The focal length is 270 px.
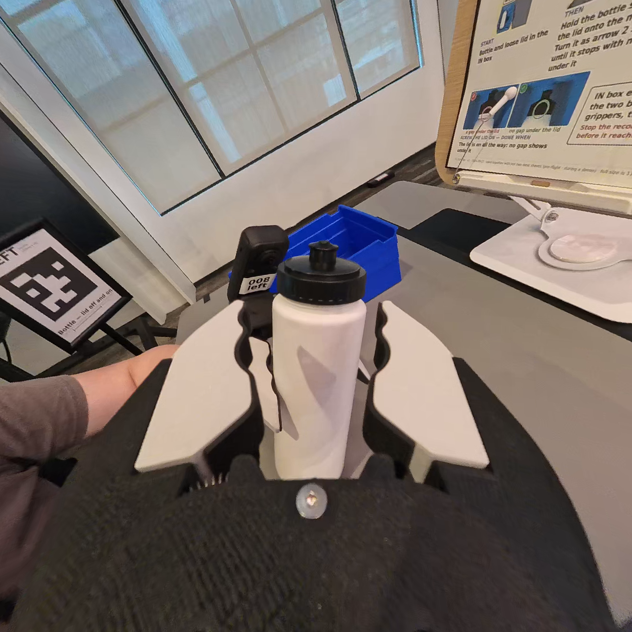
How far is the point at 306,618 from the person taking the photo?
38 mm

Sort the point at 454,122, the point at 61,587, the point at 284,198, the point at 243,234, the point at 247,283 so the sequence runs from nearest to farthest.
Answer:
the point at 61,587 → the point at 243,234 → the point at 247,283 → the point at 454,122 → the point at 284,198

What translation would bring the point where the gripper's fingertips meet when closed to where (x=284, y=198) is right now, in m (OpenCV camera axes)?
(-0.329, -1.241, 2.672)

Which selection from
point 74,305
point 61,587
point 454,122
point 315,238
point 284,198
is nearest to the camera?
point 61,587

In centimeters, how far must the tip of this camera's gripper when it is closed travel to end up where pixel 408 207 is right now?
61.2

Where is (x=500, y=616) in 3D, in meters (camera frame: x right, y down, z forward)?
(0.026, 0.043, 0.038)

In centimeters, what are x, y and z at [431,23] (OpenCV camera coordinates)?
(107.8, -272.9, 247.2)

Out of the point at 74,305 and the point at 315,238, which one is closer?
the point at 315,238

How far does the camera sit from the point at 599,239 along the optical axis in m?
0.34

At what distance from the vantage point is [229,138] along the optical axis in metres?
2.46

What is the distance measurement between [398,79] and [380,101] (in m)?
0.26

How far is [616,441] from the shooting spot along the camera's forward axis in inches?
8.56

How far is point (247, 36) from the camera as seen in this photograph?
217.5 centimetres

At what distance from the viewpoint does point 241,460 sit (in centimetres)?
6.0

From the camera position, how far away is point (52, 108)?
1.97 meters

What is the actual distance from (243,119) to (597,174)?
291.2 centimetres

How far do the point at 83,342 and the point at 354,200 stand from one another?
2723 millimetres

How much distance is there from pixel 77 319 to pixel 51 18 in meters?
2.52

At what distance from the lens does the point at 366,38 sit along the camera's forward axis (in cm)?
243.4

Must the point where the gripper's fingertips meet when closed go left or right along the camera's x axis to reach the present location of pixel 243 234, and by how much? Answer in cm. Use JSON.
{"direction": "left", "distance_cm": 6.4}

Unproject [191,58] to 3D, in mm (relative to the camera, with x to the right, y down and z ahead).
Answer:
(-1002, -2067, 2128)

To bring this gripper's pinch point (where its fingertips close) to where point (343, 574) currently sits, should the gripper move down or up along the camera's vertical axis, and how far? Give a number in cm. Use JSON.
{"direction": "down", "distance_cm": 4.7}

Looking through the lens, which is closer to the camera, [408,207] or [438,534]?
[438,534]

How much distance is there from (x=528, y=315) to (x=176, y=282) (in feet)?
8.96

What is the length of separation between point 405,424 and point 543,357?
0.31 meters

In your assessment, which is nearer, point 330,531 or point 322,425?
point 330,531

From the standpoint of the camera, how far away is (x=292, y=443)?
22.0 cm
